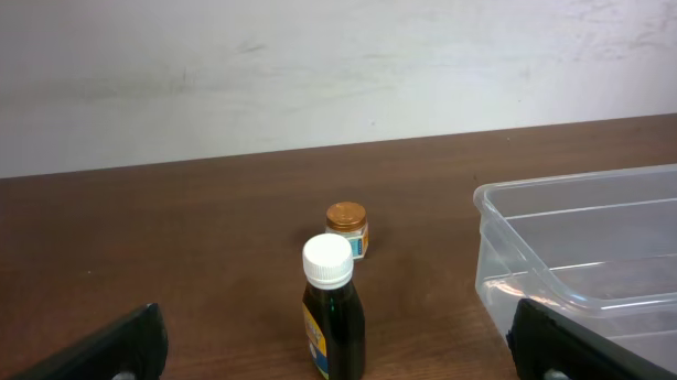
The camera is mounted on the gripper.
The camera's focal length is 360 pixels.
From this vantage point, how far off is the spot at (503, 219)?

It's 25.1 centimetres away.

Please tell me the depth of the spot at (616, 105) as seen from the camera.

Depth: 65.7 centimetres.

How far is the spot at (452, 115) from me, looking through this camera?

I'd say 63.4 centimetres.

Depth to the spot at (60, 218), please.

The camera is 48.0 centimetres from the spot at (60, 218).

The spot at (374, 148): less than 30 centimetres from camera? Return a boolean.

false

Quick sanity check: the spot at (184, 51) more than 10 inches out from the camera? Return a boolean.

true

